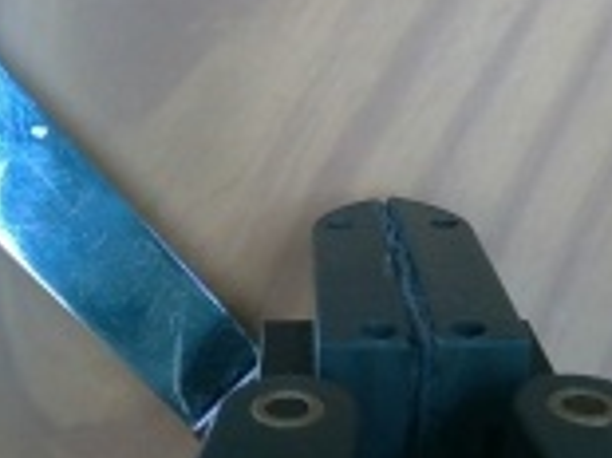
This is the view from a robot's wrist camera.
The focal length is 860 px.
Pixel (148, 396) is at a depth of 4.2 inches.
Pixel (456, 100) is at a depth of 4.2 inches.
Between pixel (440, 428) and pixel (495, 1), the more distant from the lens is pixel (495, 1).
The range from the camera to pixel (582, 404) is 3.0 inches.
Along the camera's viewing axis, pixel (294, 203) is 4.2 inches out.
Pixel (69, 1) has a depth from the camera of 4.1 inches.
